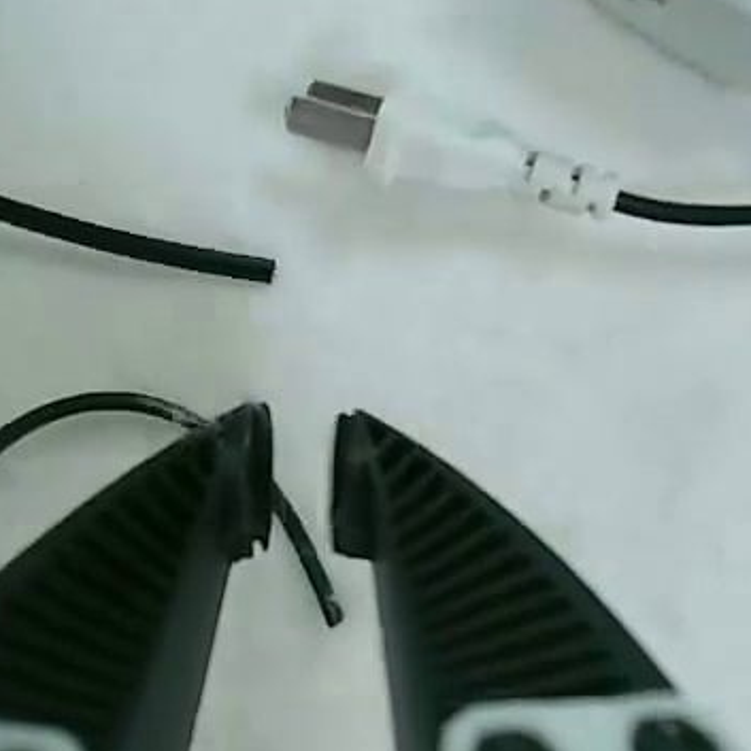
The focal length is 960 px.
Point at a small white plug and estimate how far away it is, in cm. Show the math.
Position in the image: (413, 141)
Endpoints: (287, 121), (618, 180)
Span in pixels = √((618 − 287)² + (180 − 121)²) = 336 px
Real span ≈ 5.2 cm
Distance from the camera = focal length × real span ÷ span in pixels = 960 × 5.2 ÷ 336 = 14.9 cm
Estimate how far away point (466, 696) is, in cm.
8.4
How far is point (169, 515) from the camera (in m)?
0.111
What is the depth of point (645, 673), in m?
0.086
